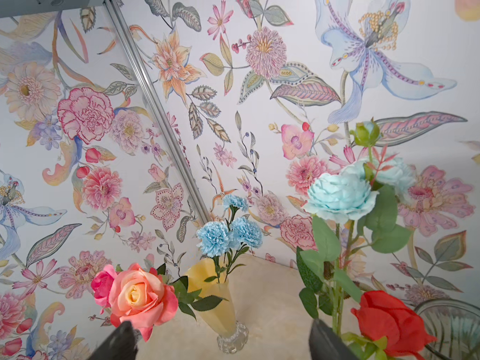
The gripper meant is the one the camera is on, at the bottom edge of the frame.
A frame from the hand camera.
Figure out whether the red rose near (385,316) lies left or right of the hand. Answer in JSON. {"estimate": "right"}
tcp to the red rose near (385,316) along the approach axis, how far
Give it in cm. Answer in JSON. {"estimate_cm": 12.6}
